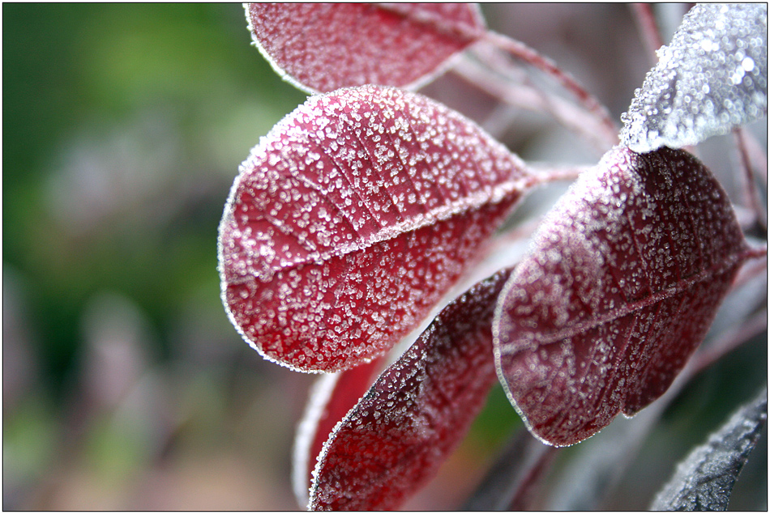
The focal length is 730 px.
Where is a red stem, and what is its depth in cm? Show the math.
Position in the image: (556, 74)
Opposite edges: (489, 31), (618, 126)
Span in the image = √((618 − 489)² + (126 − 31)²) = 160 px
True span ≈ 2.4 cm
Depth = focal length × true span / span in the image = 730 × 2.4 / 160 = 10.9 cm
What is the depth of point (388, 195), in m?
0.088
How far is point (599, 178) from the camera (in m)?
0.079
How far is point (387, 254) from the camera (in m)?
0.088
